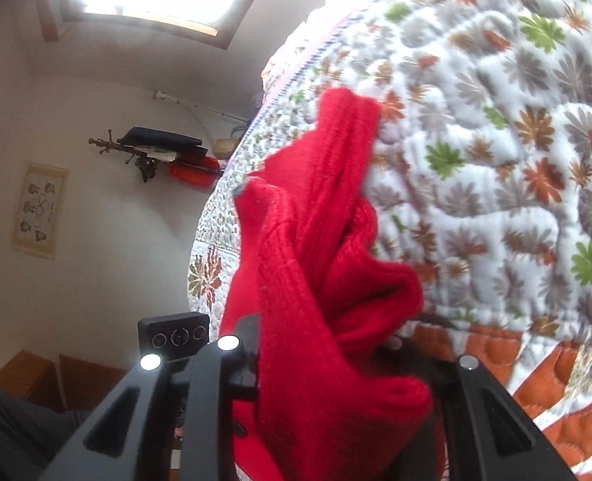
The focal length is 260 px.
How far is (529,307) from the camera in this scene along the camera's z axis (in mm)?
77

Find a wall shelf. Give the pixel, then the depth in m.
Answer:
[161,145], 1.854 m

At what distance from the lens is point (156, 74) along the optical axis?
1899 mm

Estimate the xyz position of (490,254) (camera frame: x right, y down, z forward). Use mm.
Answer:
(86, 7, 91)

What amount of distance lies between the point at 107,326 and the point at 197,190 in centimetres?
169.1

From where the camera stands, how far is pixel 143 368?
0.067 meters

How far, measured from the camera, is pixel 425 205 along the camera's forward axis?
0.117 metres

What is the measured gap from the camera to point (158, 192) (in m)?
2.252

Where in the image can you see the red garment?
(330, 301)

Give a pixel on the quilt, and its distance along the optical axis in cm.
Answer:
(520,158), 7.1 cm

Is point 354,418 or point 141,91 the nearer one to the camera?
point 354,418

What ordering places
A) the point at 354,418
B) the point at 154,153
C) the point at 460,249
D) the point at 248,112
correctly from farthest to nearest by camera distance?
the point at 248,112
the point at 154,153
the point at 460,249
the point at 354,418

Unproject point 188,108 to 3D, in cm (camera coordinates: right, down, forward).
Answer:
(-114.8, -136.7, 230.4)

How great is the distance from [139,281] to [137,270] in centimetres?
10.8

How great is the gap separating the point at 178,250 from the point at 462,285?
2617 millimetres

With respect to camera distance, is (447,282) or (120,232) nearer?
(447,282)

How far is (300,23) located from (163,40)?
46.68 inches

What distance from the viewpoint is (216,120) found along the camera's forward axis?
2504 millimetres

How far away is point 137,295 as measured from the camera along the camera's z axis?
7.169 ft

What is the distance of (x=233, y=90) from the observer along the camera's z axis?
2193 millimetres
